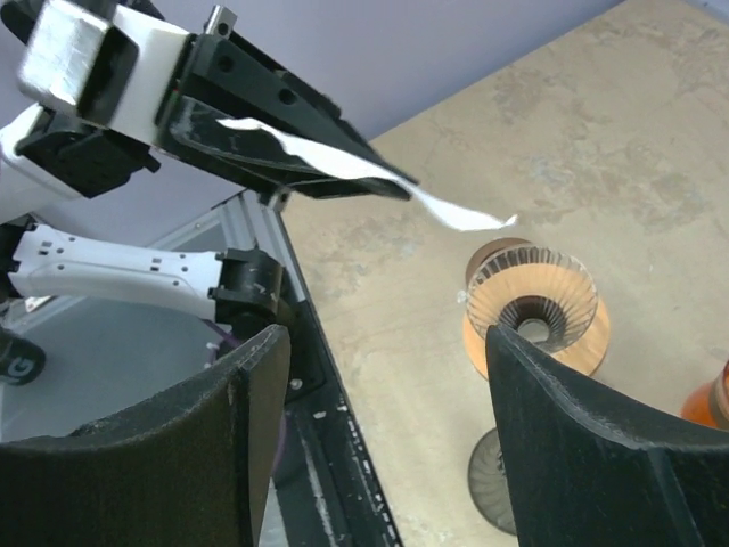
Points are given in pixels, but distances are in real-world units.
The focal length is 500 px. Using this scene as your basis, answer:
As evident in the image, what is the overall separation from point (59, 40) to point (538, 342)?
364 millimetres

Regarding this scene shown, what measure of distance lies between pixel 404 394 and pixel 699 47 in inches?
25.04

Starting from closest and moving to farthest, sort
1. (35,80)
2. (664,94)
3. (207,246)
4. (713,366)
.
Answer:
(35,80)
(713,366)
(664,94)
(207,246)

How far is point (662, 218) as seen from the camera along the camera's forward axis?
22.10 inches

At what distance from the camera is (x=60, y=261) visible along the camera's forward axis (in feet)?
1.665

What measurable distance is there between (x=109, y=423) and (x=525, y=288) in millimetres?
386

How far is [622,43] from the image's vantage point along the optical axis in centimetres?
72.7

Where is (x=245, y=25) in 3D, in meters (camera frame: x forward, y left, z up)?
(0.653, 0.154, 0.321)

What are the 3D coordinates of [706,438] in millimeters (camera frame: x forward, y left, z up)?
(62, -45, -22)

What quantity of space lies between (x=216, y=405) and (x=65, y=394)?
797mm

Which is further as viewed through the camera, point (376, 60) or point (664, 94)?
point (376, 60)

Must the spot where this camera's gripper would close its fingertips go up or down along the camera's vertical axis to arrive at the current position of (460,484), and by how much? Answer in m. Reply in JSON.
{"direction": "down", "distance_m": 0.199}

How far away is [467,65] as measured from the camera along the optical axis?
800 mm

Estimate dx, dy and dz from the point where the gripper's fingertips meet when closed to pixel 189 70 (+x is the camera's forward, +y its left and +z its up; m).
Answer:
(0.093, 0.090, 0.115)

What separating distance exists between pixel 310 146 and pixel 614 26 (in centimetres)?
71.8

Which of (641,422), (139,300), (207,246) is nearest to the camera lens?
(641,422)

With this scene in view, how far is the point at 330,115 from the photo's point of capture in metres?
0.311

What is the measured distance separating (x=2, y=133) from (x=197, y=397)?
1.291ft

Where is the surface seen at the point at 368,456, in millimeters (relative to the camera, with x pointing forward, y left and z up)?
(546, -5, -203)

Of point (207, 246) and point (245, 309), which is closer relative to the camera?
point (245, 309)

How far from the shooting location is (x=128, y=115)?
0.243m

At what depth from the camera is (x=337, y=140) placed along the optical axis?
0.265 metres

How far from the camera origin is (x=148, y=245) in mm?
870

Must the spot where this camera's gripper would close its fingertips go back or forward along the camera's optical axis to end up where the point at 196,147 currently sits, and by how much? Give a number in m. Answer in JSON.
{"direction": "forward", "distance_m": 0.104}

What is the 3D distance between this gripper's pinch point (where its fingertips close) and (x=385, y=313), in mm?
485

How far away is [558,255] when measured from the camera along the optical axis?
42.6cm

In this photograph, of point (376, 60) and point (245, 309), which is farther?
point (376, 60)
